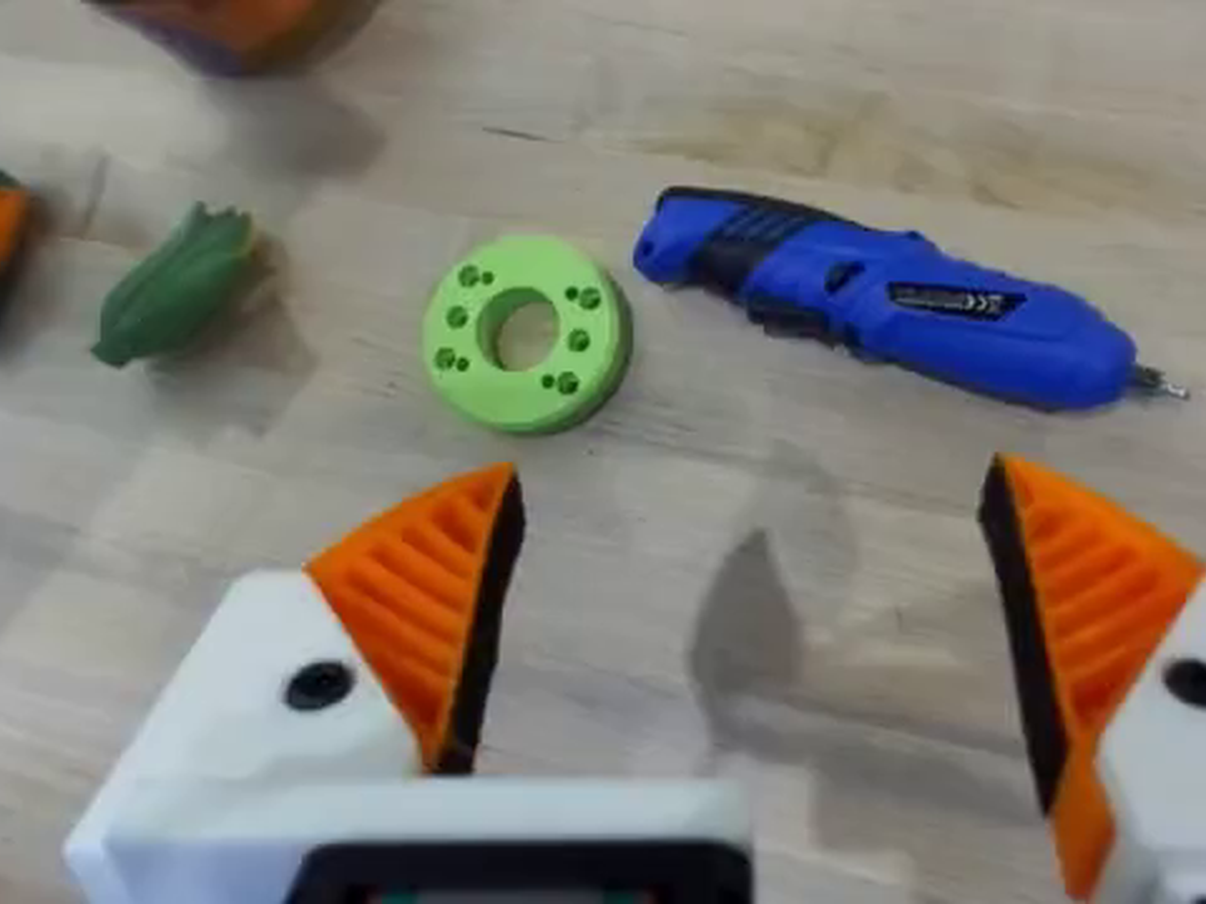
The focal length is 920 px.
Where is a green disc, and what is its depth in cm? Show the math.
Pixel: (518, 272)
Endpoints: (454, 409), (596, 267)
Size in pixels = sqrt((596 - 454)^2 + (409 - 267)^2) = 201 px
Actual size ≈ 8.7 cm
Depth = focal length * actual size / size in pixels = 920 * 8.7 / 201 = 39.8 cm
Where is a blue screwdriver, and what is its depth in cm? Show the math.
Pixel: (850, 285)
Endpoints: (648, 225), (1164, 376)
Size in pixels = sqrt((1164 - 648)^2 + (376 - 225)^2) = 538 px
Actual size ≈ 22.1 cm
Depth = focal length * actual size / size in pixels = 920 * 22.1 / 538 = 37.8 cm
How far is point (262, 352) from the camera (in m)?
0.438
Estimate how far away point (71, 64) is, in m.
0.487
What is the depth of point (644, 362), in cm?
41.1
